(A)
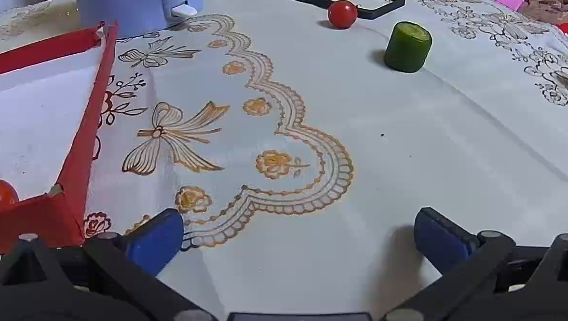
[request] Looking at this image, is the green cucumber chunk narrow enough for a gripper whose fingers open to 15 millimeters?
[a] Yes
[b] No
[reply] b
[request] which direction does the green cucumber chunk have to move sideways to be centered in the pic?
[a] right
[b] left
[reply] b
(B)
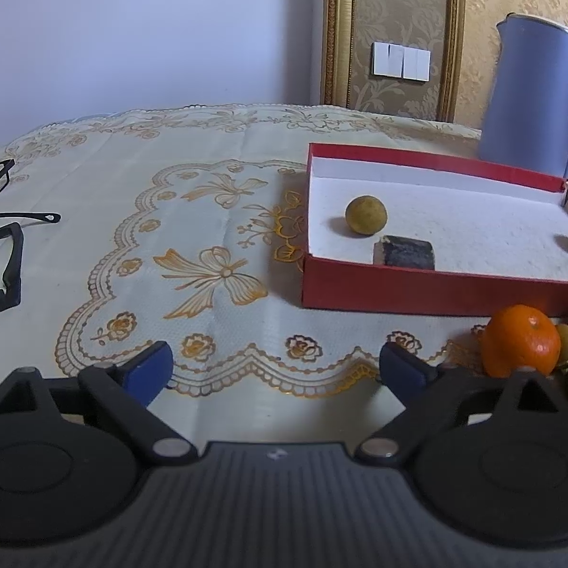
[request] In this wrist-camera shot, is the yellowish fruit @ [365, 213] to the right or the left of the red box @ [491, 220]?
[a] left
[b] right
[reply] a
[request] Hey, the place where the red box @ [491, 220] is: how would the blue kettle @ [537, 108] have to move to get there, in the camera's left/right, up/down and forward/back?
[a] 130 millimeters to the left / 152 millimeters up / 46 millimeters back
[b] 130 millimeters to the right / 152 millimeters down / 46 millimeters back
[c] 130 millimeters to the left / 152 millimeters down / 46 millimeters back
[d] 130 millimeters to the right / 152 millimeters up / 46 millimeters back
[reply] c
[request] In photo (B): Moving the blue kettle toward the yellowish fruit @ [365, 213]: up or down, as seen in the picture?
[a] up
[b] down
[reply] b
